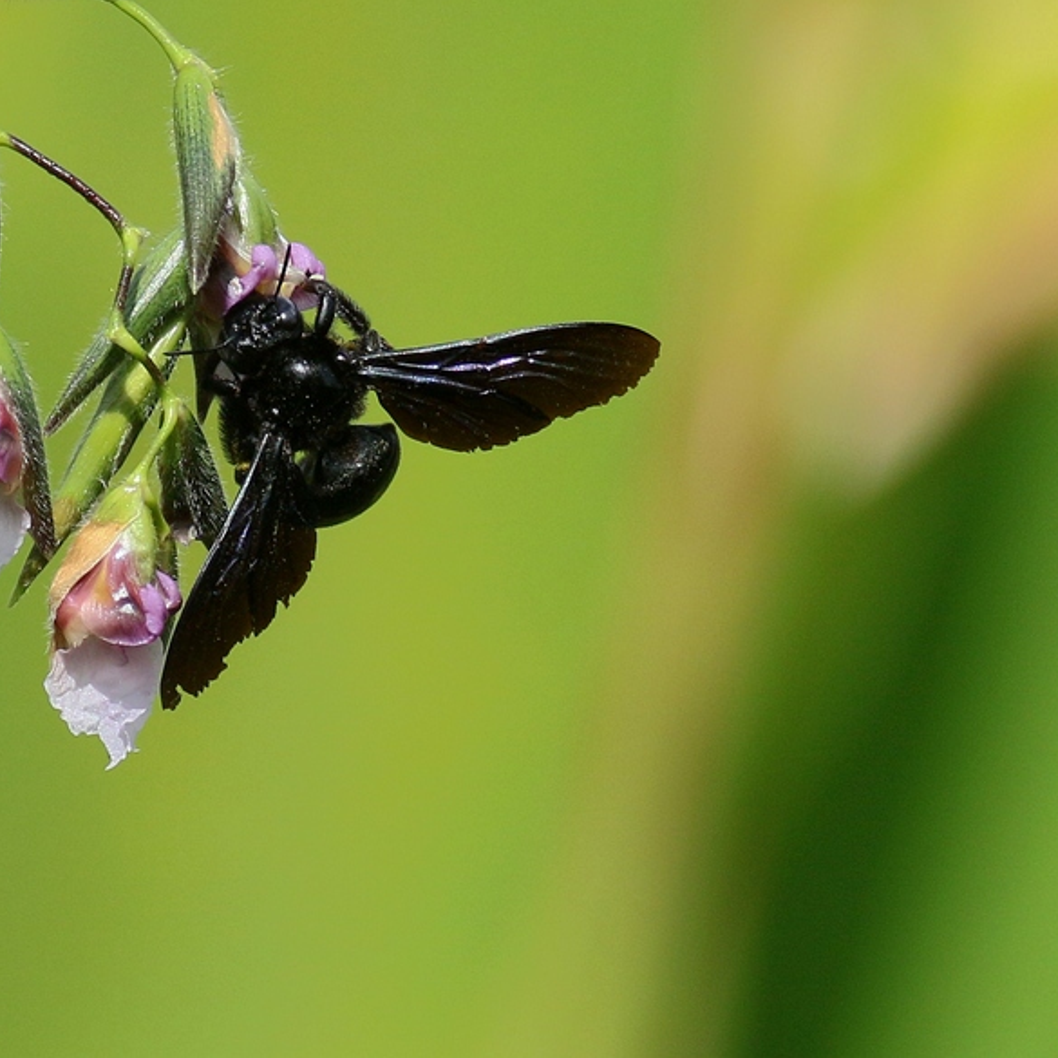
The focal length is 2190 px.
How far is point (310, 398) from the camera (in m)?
0.144
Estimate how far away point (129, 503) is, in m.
0.145
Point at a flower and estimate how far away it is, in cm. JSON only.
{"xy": [113, 621], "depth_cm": 14.2}
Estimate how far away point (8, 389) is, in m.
0.142
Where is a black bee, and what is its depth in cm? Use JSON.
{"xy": [344, 454], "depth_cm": 14.4}
